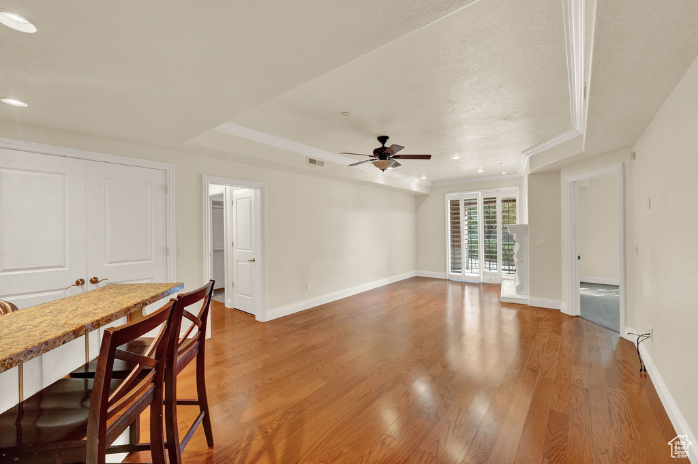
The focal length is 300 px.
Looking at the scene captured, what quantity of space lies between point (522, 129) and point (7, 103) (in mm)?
5022

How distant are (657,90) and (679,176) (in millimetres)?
610

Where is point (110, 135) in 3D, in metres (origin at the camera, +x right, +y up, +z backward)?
(-2.35, 0.95, -2.99)

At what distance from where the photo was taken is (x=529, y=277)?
17.4ft

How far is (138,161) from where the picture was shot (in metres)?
3.30

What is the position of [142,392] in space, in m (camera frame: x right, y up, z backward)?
(-0.78, -0.61, -1.15)

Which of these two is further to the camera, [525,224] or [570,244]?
[525,224]

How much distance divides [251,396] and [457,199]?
273 inches

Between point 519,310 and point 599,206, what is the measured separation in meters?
4.08

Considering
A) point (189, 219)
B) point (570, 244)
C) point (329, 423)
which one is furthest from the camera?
point (570, 244)

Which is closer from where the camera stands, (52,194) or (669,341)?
(669,341)

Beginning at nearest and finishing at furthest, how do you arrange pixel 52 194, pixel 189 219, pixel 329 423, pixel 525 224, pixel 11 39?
1. pixel 11 39
2. pixel 329 423
3. pixel 52 194
4. pixel 189 219
5. pixel 525 224

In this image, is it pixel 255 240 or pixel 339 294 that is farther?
pixel 339 294

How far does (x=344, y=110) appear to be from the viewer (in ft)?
10.6

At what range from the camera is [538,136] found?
4.18 metres

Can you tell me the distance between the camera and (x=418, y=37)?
203cm

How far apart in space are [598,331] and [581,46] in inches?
143

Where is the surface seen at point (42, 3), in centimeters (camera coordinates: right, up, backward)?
(-128, 95, -127)

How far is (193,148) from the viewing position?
3.49 m

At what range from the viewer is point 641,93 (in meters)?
2.13

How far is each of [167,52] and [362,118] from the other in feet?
7.08

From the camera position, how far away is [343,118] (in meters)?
3.43

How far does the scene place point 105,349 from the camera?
0.87m
